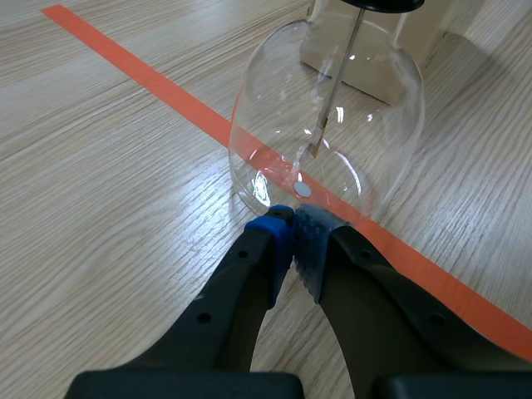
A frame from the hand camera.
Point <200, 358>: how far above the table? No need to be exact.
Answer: approx. 4 inches
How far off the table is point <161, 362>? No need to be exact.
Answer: approx. 4 inches
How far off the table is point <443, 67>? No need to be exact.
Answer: approx. 0 inches
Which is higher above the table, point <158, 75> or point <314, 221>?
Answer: point <314, 221>
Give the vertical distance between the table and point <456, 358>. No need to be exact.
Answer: approx. 4 inches
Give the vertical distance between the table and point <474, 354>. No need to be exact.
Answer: approx. 4 inches
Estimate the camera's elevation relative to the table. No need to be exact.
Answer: approx. 6 inches
